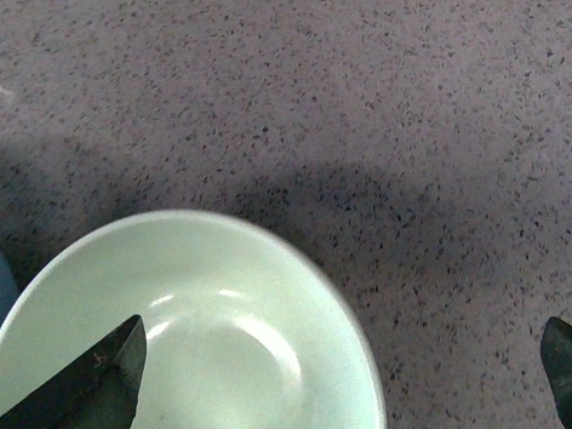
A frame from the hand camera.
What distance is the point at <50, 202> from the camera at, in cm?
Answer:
21.6cm
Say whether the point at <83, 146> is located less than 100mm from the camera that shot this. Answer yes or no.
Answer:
no
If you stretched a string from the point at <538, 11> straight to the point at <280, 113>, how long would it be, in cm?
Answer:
11.6cm
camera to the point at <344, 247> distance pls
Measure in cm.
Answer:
19.3cm
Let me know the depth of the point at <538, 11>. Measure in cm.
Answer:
20.0cm
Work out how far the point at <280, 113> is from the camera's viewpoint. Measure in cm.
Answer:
20.7cm
